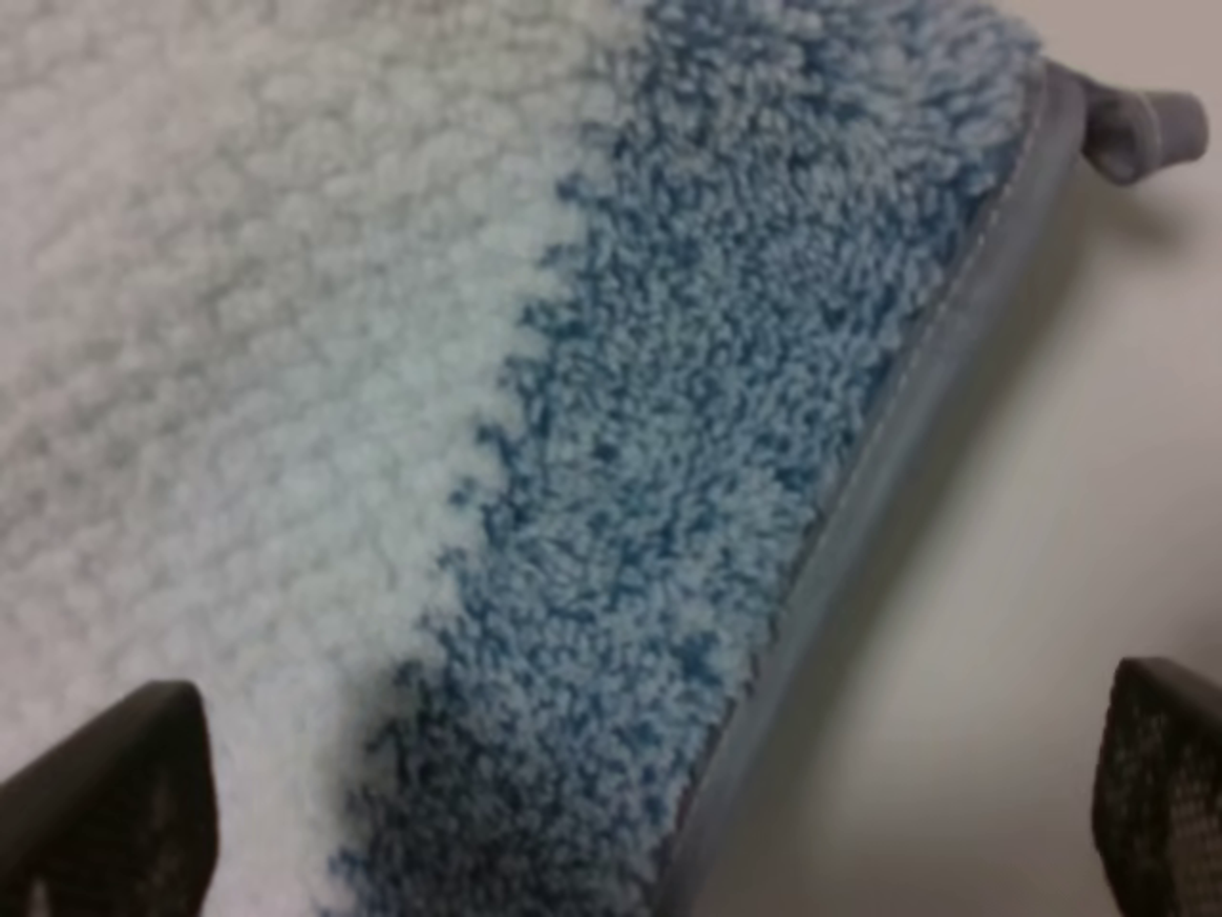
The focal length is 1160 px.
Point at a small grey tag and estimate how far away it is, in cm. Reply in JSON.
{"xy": [1144, 134], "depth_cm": 14.9}
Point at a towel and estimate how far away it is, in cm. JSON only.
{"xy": [917, 383], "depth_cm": 13.6}
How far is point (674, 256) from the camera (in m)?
0.138
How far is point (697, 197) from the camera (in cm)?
13.5
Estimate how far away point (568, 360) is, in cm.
14.3
